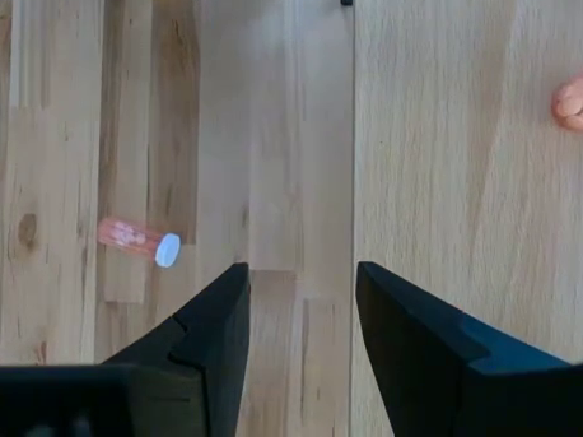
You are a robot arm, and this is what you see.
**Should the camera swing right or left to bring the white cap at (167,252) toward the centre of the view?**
Left.

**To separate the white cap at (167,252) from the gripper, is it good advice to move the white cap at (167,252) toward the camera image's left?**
Yes.

